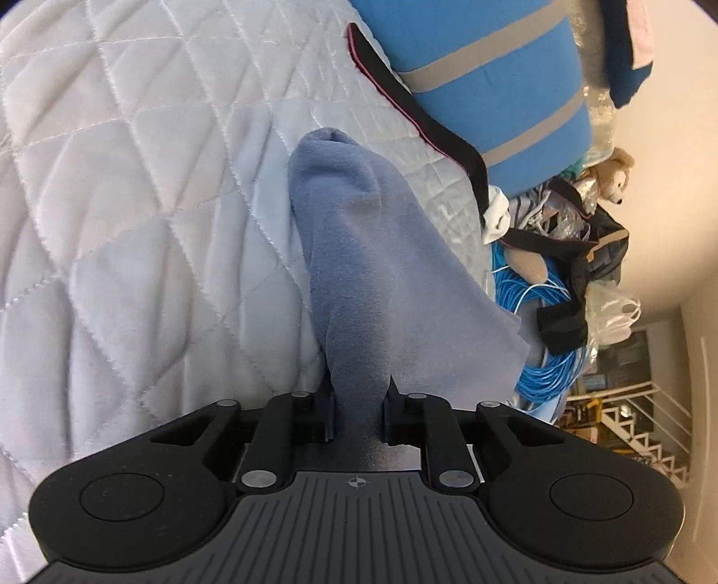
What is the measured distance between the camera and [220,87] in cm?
12.6

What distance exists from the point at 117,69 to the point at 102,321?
0.323ft

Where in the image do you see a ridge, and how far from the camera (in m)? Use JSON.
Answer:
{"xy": [355, 252], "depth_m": 0.126}

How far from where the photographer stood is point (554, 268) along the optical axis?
2.378 feet

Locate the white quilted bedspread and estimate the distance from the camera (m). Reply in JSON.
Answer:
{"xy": [135, 202], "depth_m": 0.091}

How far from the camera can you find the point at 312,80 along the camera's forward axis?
0.647ft

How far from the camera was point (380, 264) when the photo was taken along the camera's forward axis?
0.433ft

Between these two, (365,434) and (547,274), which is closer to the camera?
(365,434)

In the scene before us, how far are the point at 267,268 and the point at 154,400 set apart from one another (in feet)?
0.249

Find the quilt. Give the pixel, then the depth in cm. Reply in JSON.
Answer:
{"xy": [135, 225], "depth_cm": 9.1}

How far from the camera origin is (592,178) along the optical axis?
64.8 cm

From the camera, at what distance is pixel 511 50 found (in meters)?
0.347

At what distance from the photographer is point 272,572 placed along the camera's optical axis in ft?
0.123

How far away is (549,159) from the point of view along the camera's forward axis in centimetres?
56.9

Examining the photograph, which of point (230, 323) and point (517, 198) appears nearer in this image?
point (230, 323)

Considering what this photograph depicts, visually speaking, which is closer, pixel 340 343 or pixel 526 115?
pixel 340 343

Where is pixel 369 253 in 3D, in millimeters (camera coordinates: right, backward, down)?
(6, -129, -19)

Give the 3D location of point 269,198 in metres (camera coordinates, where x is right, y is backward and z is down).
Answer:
(-0.041, -0.152, -0.050)

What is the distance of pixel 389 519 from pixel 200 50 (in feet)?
0.631

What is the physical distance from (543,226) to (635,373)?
13.633 ft
